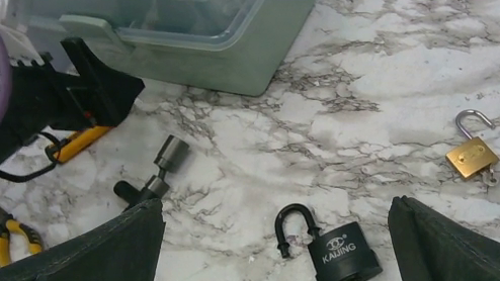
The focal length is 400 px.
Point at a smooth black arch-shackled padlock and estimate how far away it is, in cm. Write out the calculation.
Position in the image: (344, 260)
Endpoints: (316, 272), (359, 225)
Span in the image = √((359 − 316)² + (272 − 225)²) = 64 px
Actual span ≈ 5.7 cm
Depth = focal length × actual span / span in the image = 400 × 5.7 / 64 = 35.6 cm
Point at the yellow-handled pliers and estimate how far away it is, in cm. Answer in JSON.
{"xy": [4, 224], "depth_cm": 52.5}
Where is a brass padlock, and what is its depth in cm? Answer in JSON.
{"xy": [472, 159], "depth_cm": 37.0}
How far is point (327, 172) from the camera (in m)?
0.425
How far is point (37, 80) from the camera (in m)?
0.384
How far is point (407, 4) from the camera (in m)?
0.509
